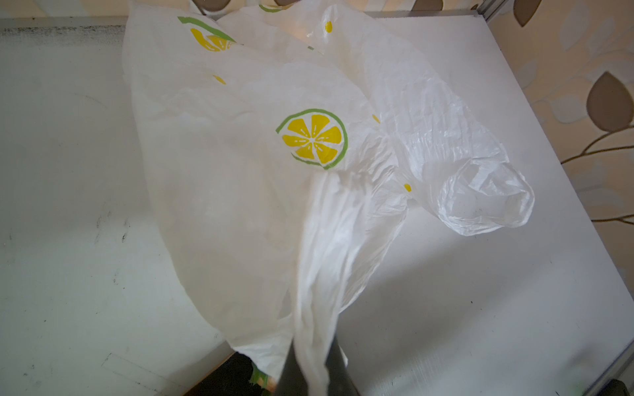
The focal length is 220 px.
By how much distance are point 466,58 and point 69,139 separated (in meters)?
0.698

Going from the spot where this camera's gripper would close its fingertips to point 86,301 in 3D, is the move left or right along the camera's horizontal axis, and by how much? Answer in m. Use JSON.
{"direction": "left", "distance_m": 0.235}

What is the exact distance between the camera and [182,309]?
24.5 cm

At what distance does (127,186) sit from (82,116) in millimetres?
98

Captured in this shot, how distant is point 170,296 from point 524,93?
833 mm

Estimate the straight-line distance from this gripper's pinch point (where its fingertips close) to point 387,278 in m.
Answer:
0.250

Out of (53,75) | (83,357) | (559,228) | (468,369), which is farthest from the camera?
(559,228)

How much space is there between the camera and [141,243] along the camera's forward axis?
0.250m

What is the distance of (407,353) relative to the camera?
296 mm

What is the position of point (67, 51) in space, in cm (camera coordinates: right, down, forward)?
(-31.6, -17.3, 28.0)

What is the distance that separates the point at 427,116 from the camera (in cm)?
23.4

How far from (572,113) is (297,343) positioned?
750 millimetres

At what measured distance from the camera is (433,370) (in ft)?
0.981

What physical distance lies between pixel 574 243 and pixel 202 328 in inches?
25.88

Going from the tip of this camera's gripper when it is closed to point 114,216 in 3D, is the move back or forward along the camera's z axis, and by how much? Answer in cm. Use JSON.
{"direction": "forward", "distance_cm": 15.5}

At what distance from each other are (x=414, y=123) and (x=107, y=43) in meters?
0.407

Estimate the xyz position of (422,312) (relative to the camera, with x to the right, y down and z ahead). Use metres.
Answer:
(0.151, 0.153, 0.316)

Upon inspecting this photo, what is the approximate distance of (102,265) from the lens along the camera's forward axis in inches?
9.29

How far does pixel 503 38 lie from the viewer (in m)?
0.569

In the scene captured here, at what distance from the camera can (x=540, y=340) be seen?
1.161ft

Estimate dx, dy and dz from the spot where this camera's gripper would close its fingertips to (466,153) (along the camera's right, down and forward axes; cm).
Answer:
(15.8, -9.4, 13.8)

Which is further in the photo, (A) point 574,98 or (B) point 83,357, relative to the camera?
(A) point 574,98

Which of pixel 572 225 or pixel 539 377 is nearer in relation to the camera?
pixel 539 377

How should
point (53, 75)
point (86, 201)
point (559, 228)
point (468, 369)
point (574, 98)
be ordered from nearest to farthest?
1. point (86, 201)
2. point (53, 75)
3. point (468, 369)
4. point (559, 228)
5. point (574, 98)

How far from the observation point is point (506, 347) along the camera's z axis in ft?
1.101

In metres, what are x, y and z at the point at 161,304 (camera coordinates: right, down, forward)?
(-0.169, 0.108, 0.241)

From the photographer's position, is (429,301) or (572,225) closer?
(429,301)
